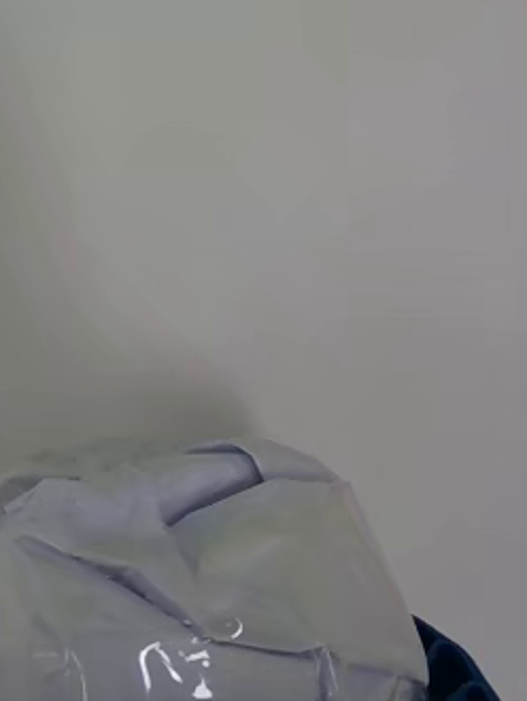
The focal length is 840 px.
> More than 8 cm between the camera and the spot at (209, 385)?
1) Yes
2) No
1
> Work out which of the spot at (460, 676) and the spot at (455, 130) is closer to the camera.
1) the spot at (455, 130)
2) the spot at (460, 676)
2
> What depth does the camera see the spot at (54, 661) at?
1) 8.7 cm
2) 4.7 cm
1
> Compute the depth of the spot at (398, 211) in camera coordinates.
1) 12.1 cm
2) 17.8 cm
2
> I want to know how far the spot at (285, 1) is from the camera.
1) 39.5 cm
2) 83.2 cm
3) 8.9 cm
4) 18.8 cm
4
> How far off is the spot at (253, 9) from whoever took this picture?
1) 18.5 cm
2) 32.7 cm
1
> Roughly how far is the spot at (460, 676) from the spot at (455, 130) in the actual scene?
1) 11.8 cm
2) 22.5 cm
1
